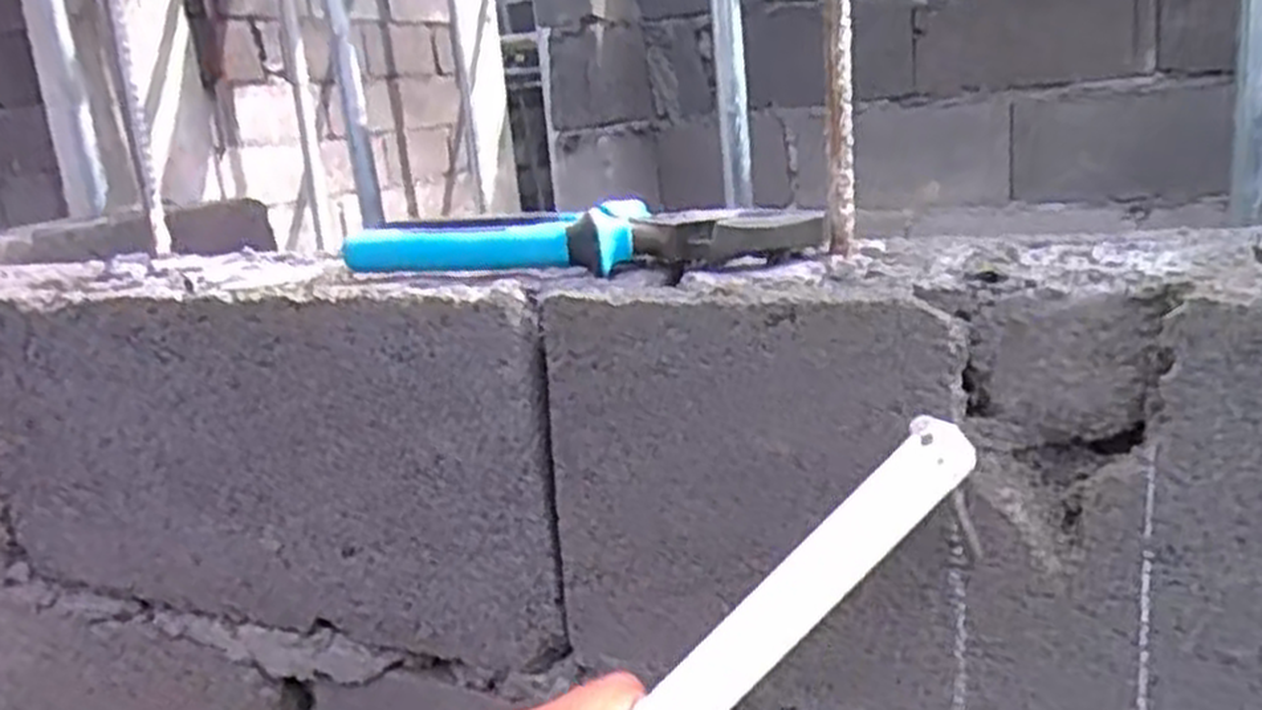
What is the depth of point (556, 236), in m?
0.466
